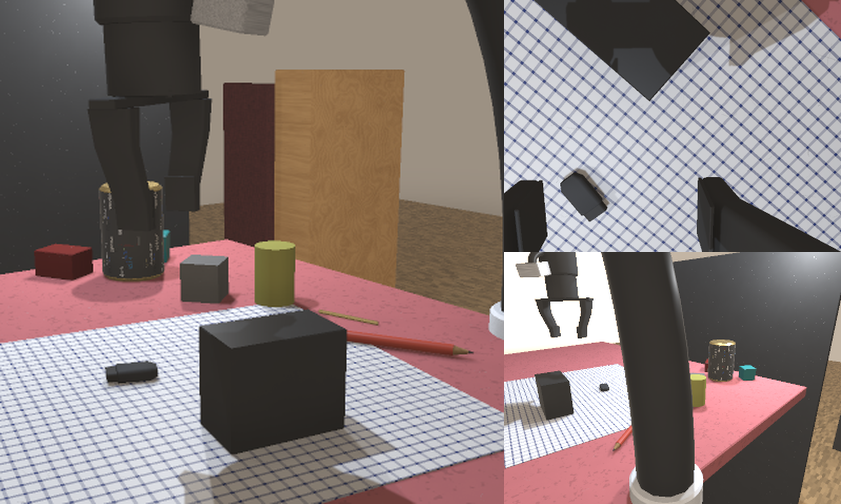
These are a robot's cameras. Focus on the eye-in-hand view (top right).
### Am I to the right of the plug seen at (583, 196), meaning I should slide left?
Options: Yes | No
Yes

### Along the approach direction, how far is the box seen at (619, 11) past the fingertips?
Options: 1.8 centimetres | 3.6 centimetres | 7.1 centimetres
7.1 centimetres

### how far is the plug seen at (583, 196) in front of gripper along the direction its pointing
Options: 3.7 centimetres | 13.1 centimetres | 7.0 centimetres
13.1 centimetres

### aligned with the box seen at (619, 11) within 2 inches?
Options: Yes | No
No

